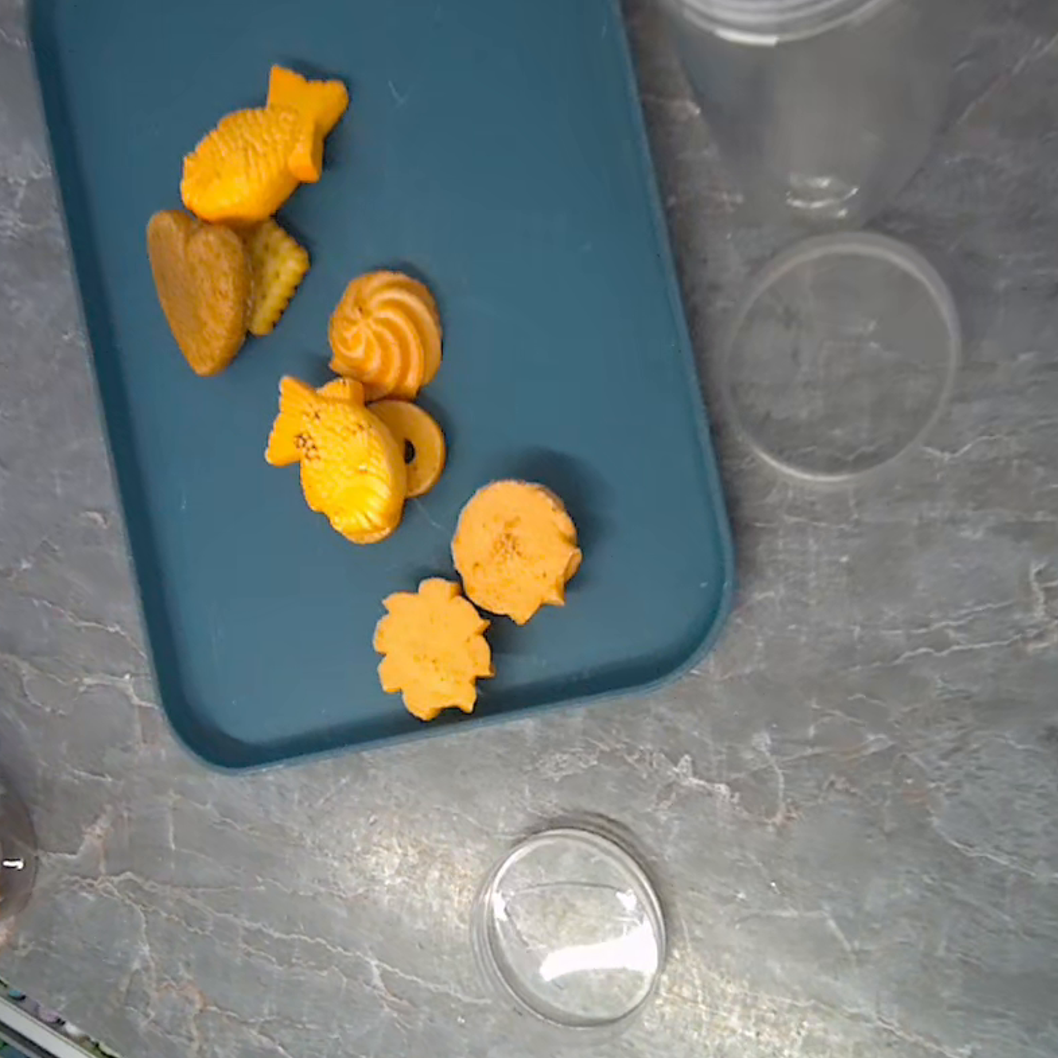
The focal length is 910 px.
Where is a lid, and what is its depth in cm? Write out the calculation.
Position in the image: (564, 917)
Edge pixels: (506, 856), (644, 1001)
Apparent span = √((644 - 506)² + (1001 - 856)²) = 200 px
True span ≈ 6.3 cm
Depth = focal length × true span / apparent span = 910 × 6.3 / 200 = 28.7 cm
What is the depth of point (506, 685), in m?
0.304
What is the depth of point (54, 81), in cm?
35.1
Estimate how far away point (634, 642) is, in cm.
28.7
